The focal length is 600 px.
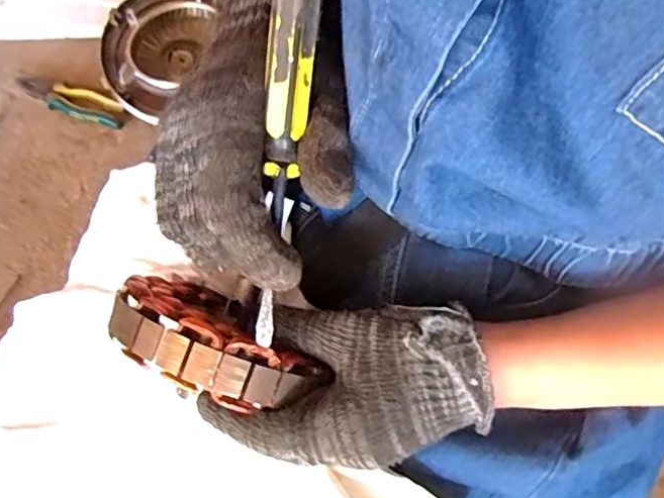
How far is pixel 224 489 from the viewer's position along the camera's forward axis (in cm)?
35.9

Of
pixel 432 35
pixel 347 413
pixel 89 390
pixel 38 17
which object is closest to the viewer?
pixel 432 35

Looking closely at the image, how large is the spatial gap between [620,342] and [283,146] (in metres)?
0.179

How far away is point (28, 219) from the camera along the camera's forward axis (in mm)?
788

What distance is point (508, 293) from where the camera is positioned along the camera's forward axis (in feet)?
1.111

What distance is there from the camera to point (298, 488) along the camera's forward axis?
0.339m

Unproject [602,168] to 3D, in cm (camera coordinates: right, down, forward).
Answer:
(9.8, -3.0, 22.6)

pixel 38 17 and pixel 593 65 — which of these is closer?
pixel 593 65

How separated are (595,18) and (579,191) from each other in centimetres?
6.3

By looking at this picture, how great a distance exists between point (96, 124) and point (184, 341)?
2.208ft

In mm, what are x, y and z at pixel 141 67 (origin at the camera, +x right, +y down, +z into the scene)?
(-288, -275, 871)

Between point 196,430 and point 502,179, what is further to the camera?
point 196,430

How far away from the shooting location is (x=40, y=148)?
83.6 centimetres

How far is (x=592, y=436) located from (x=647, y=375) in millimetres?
63

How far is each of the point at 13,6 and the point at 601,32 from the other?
1.033 metres

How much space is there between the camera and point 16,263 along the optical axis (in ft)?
2.489

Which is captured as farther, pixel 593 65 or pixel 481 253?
pixel 481 253

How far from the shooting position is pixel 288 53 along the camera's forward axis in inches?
9.33

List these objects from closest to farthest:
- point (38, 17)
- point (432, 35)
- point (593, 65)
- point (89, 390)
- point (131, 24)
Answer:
point (432, 35) → point (593, 65) → point (89, 390) → point (131, 24) → point (38, 17)

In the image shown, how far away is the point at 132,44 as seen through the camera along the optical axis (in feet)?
2.764

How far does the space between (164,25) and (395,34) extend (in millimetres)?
771

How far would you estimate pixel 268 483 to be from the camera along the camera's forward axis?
0.346 m

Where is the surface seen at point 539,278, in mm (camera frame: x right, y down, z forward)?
(111, 15, 336)
